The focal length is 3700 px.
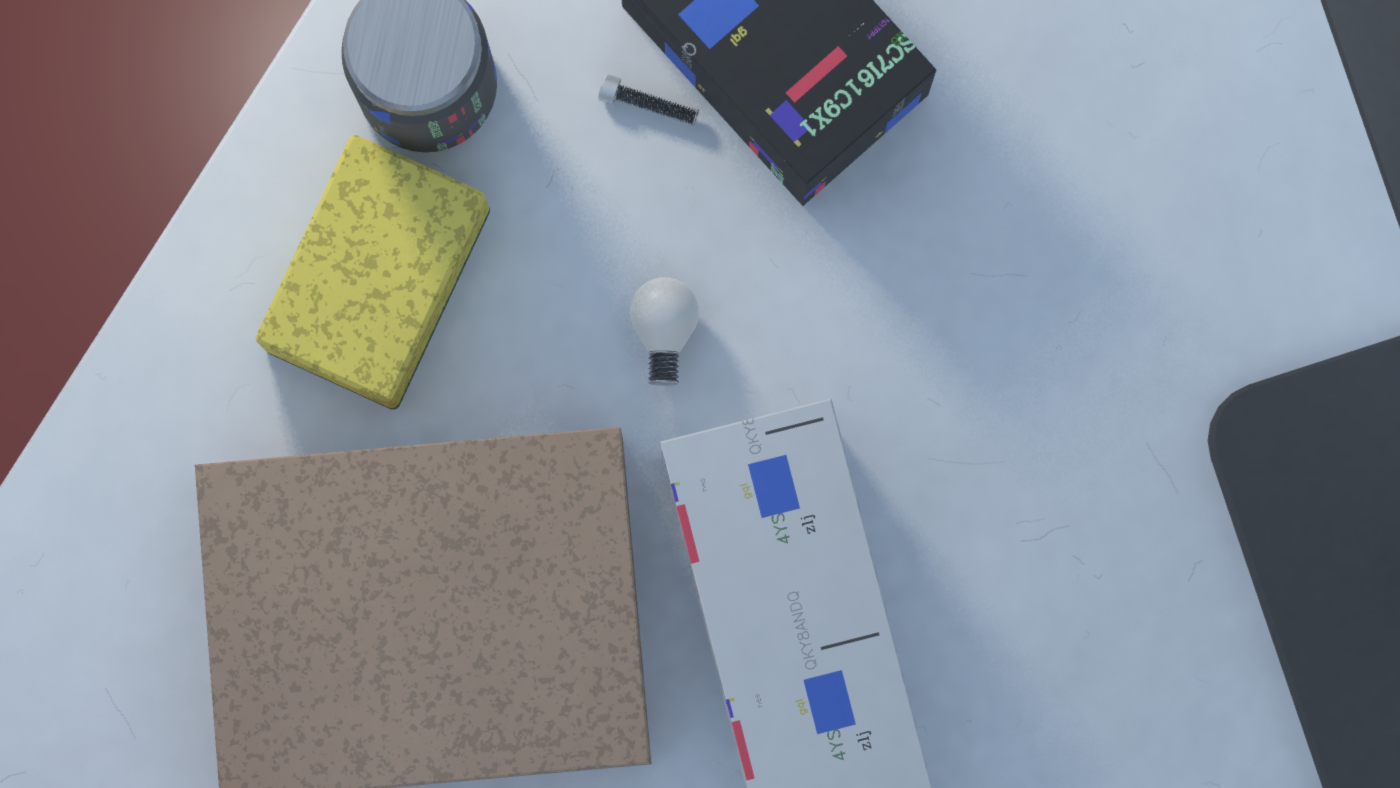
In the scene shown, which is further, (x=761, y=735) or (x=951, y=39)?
(x=951, y=39)

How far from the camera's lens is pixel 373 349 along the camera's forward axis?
1.60 m

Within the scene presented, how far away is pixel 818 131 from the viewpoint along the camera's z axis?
158.4 cm

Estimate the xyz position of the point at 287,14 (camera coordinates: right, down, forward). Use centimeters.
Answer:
(-27.2, -25.0, 244.0)

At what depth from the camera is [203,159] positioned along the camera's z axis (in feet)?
7.97

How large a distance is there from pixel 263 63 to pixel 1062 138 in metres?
0.92

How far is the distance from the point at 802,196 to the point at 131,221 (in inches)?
35.75

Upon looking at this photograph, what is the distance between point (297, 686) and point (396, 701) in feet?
0.14

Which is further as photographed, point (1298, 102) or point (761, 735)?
point (1298, 102)

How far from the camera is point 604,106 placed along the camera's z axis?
5.404 ft

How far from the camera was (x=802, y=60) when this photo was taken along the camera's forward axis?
1.59 m

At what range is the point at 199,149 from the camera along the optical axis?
2430 millimetres

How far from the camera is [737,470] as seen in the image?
5.112ft

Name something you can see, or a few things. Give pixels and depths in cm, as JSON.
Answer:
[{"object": "sponge", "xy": [373, 272], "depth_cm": 160.1}, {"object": "box", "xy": [423, 613], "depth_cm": 157.2}]

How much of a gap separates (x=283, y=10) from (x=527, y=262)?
0.85 metres

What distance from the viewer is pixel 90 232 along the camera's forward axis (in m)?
2.42

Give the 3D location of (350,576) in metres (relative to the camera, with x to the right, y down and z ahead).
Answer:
(-0.149, 0.078, 1.574)
